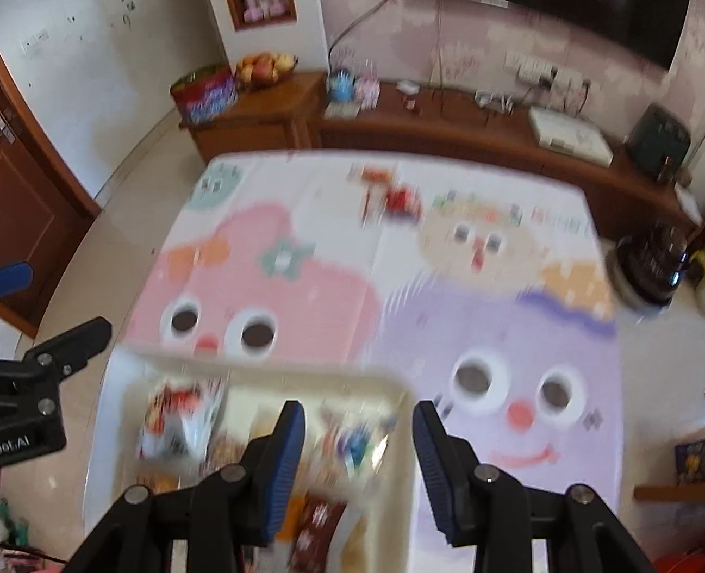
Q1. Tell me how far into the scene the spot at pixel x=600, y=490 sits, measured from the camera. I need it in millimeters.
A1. The spot at pixel x=600, y=490 sits about 236 mm away.

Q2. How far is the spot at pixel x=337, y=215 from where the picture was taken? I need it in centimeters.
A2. Its depth is about 46 cm.

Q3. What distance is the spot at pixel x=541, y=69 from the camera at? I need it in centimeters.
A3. Close to 100 cm.

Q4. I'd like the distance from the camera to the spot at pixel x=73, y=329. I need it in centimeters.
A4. It's about 11 cm away.

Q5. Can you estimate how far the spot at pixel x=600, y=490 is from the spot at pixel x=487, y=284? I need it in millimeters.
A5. It's about 287 mm.

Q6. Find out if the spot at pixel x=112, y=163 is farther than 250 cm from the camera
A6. No

